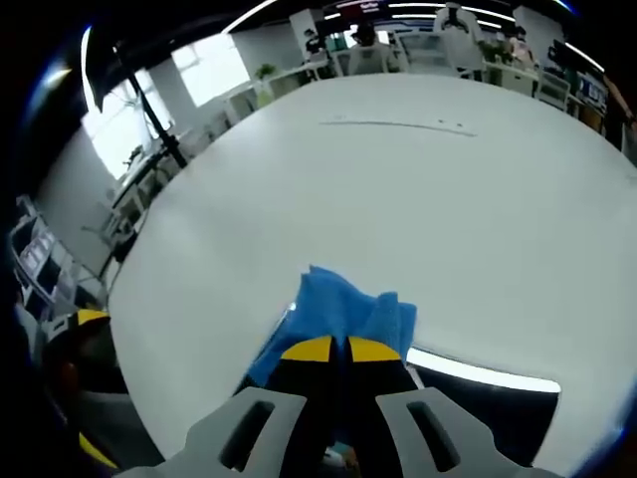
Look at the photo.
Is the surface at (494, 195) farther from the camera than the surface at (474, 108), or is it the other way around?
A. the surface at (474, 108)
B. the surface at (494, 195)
A.
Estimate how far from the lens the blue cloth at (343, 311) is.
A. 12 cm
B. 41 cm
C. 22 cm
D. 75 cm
A.
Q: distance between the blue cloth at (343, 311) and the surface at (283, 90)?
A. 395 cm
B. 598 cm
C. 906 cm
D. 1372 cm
A.
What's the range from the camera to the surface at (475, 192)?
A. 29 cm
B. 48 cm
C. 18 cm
C.
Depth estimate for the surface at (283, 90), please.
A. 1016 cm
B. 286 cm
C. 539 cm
B.
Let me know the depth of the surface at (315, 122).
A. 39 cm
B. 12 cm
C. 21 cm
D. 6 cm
A.
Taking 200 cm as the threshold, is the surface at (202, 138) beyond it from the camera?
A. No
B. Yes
B.
